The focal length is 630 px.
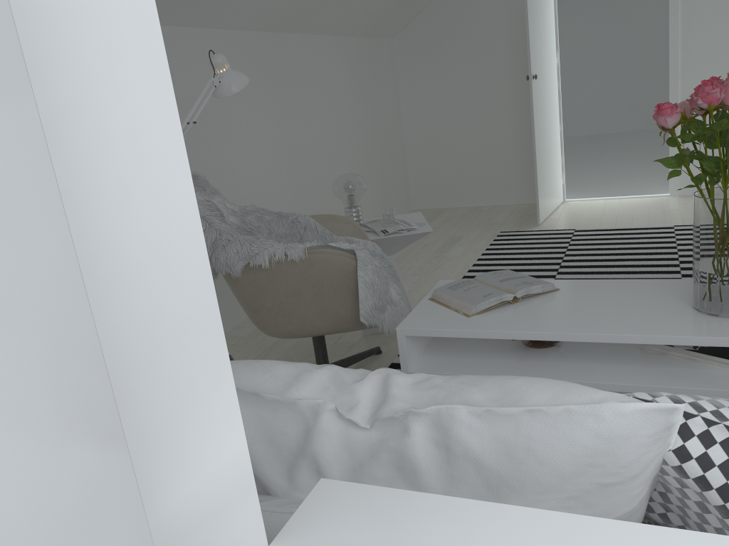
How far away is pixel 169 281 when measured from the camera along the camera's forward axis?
311 millimetres

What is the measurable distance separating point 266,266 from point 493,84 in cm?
413

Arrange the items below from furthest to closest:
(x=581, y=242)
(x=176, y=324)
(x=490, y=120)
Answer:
(x=490, y=120) > (x=581, y=242) > (x=176, y=324)

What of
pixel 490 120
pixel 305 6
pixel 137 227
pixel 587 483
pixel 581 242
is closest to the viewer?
pixel 137 227

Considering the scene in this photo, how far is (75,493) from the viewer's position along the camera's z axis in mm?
181

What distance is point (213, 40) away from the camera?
136 inches

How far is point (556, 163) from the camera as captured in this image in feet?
17.8

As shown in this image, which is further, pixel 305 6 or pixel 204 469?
pixel 305 6

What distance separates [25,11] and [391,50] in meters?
5.96

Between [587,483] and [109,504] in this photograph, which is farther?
[587,483]

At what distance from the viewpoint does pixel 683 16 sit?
4950 millimetres

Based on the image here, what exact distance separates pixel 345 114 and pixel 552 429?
181 inches

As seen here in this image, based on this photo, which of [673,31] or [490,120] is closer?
[673,31]

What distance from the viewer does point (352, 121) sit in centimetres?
506

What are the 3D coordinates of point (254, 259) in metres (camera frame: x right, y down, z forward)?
(-0.39, -0.05, 2.22)

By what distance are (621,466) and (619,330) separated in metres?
1.13

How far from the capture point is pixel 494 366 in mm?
1820

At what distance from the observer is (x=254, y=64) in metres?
3.80

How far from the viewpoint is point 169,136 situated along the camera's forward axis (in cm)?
31

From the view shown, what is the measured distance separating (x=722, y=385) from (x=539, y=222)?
3507 millimetres

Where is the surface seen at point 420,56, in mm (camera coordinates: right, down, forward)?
(517, -2006, 5843)

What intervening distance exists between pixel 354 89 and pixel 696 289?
3.89 metres

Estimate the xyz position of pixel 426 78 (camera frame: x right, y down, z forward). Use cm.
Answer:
(58, -181, 588)
